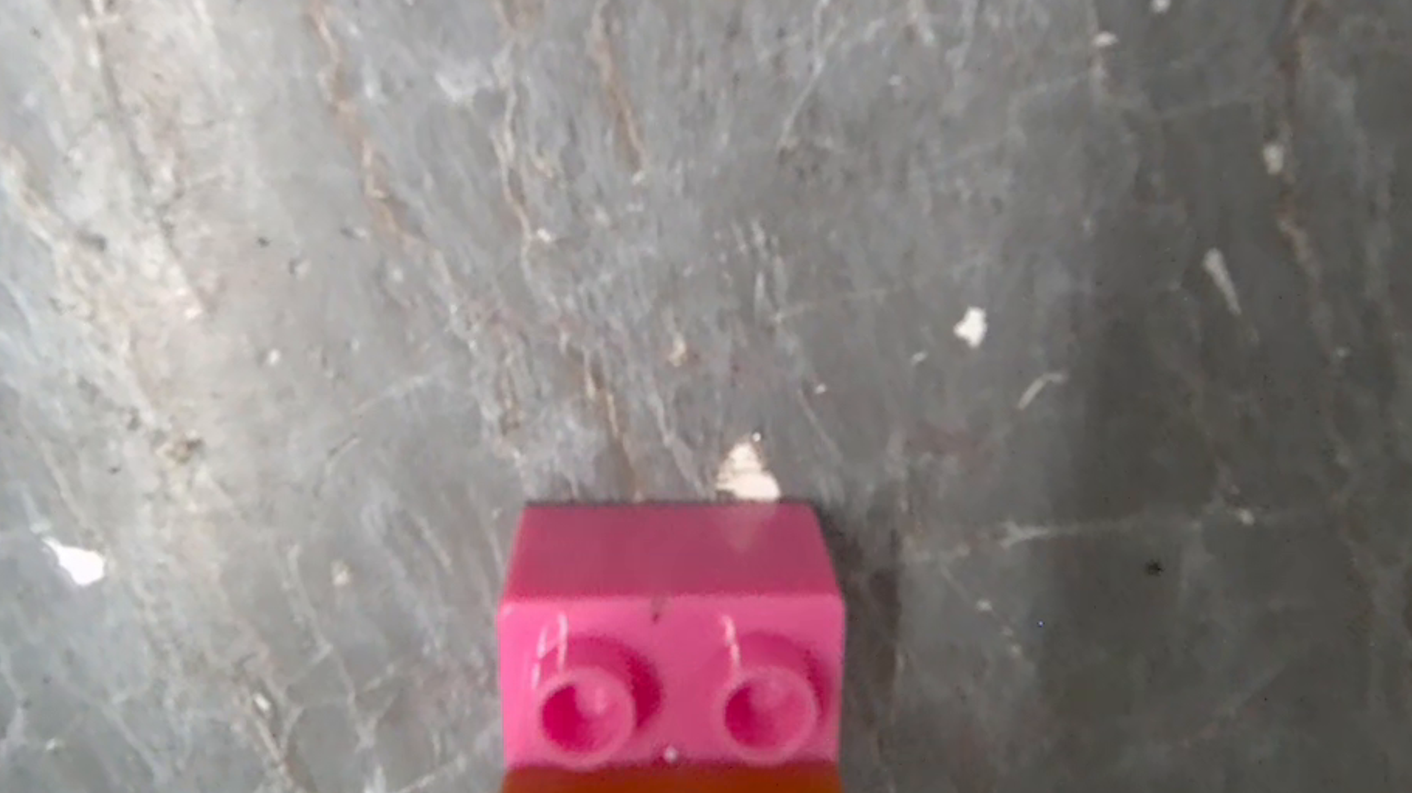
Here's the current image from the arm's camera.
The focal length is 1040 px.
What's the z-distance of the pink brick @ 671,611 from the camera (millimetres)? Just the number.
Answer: 94
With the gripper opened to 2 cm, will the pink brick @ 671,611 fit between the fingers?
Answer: nope
